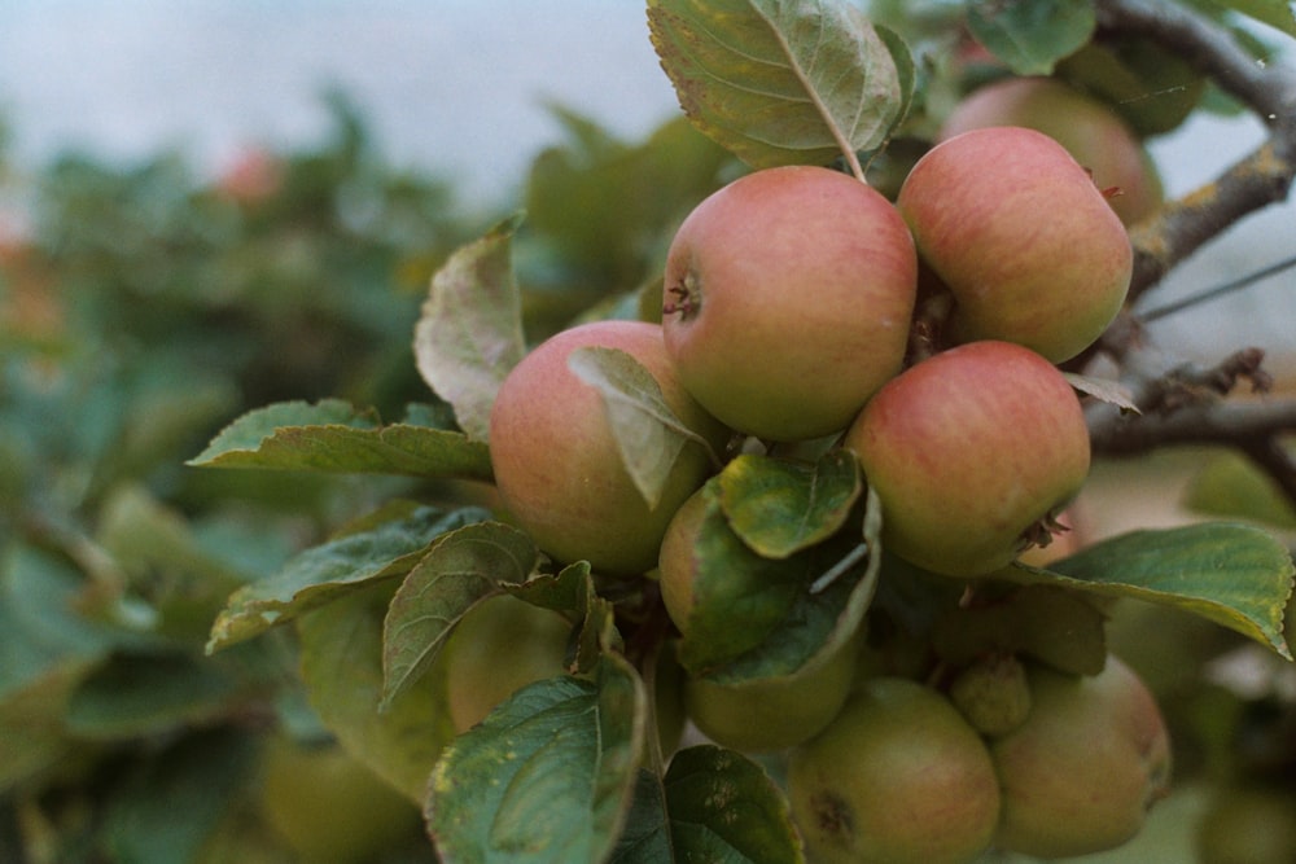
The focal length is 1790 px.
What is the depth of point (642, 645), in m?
0.477
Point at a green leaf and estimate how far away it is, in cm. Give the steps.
Location: (341, 443)
Endpoints: (217, 435), (489, 454)
Size in pixels = √((489 - 217)² + (454 - 435)²) = 273 px
Actual size ≈ 7.4 cm
Depth = focal length · actual size / size in pixels = 1790 · 7.4 / 273 = 48.5 cm
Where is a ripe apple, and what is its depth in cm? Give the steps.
Location: (789, 301)
Endpoints: (743, 430), (833, 171)
Size in pixels = √((833 - 743)² + (430 - 171)²) = 274 px
Actual size ≈ 6.6 cm
Depth = focal length · actual size / size in pixels = 1790 · 6.6 / 274 = 43.1 cm
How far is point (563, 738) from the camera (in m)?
0.430
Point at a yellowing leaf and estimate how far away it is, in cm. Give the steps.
Location: (471, 329)
Endpoints: (460, 428), (497, 226)
Size in pixels = √((497 - 460)² + (428 - 226)²) = 205 px
Actual size ≈ 6.1 cm
Depth = focal length · actual size / size in pixels = 1790 · 6.1 / 205 = 53.3 cm
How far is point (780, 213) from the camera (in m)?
0.429
